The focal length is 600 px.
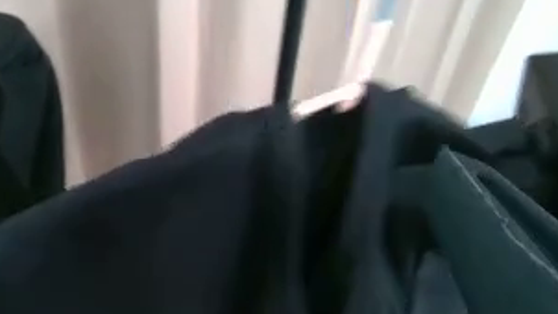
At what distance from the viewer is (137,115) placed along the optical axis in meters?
0.85

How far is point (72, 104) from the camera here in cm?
77.4

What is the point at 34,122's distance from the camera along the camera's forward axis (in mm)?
549

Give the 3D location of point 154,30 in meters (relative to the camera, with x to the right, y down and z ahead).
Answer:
(-0.164, -0.165, 0.774)

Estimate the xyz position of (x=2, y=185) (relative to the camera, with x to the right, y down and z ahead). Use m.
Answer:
(-0.236, 0.024, 0.478)

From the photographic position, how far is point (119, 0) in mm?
715

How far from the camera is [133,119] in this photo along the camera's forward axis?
854 mm

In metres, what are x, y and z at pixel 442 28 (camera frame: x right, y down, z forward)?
(0.288, -0.232, 1.177)

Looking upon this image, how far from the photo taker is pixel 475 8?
3.930ft

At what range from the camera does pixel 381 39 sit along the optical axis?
1034 mm

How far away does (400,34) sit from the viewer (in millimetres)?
1101

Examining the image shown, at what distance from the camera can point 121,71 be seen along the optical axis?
2.567 feet
